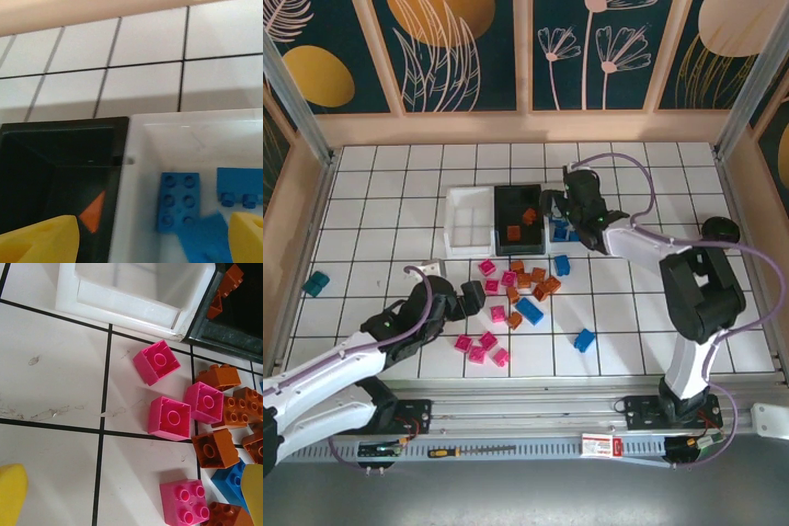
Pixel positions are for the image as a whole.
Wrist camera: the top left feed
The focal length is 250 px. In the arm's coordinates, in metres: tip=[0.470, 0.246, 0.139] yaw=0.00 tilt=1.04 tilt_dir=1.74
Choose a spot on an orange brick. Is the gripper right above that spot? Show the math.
Orange brick: at (94, 211)
Going straight down, the gripper lands at: (188, 254)
Gap right in the image ≈ -0.072 m
Gap up in the image ≈ 0.034 m
Image right, in the arm's axes = (cos(yaw), sin(yaw)) = (cos(0.00), sin(0.00)) = (1.000, 0.000)
Image up, in the arm's axes = (-sin(yaw), cos(yaw)) = (0.000, 1.000)
Move = gap right * image right + gap up * image up = -0.072 * (1.000, 0.000) + 0.034 * (0.000, 1.000) = (-0.072, 0.034) m
Goal = tip + move = (0.470, 0.246) + (-0.072, 0.034) = (0.398, 0.280) m
Length of the move = sqrt((-0.072)^2 + 0.034^2) = 0.080 m
Lined up (within 0.02 m)? 0.080 >= 0.02, so no
